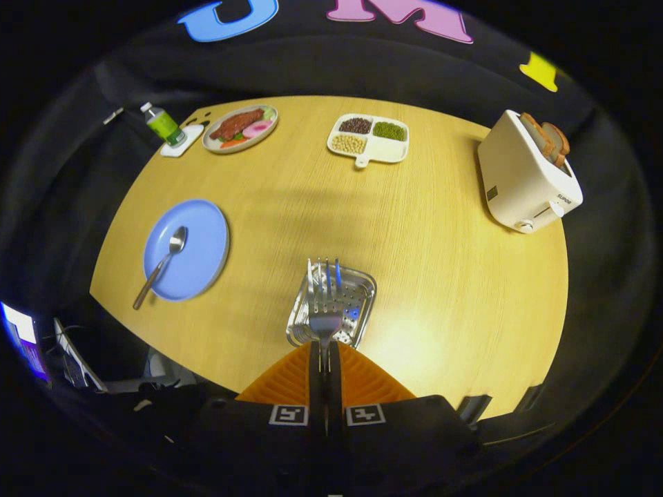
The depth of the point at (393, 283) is 12.2 inches.
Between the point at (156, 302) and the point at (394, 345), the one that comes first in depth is the point at (394, 345).
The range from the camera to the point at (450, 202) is 13.7 inches.
